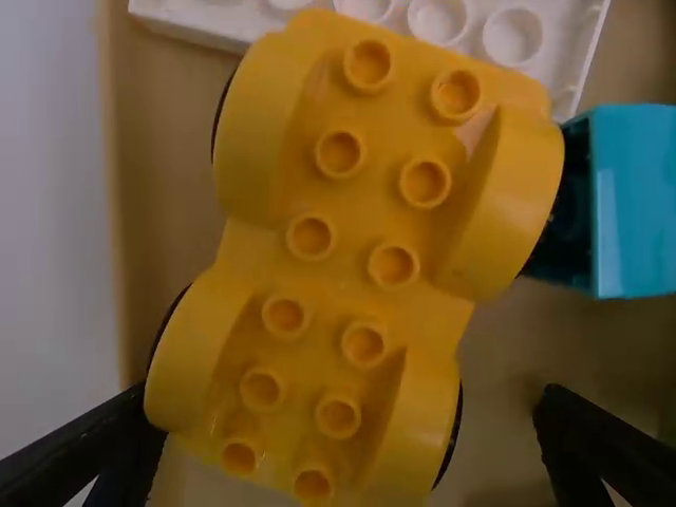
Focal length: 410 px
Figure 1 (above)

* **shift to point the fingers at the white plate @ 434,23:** right 0.018 m / up 0.079 m
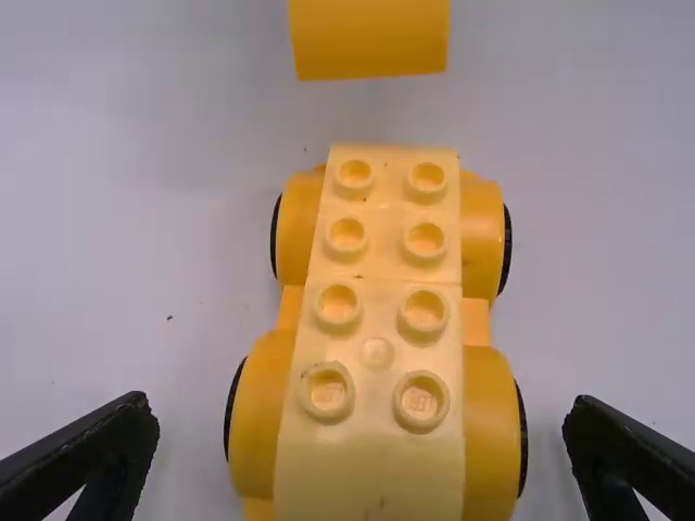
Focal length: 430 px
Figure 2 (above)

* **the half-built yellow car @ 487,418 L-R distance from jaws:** right 0.023 m
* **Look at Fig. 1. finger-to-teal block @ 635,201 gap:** 0.070 m
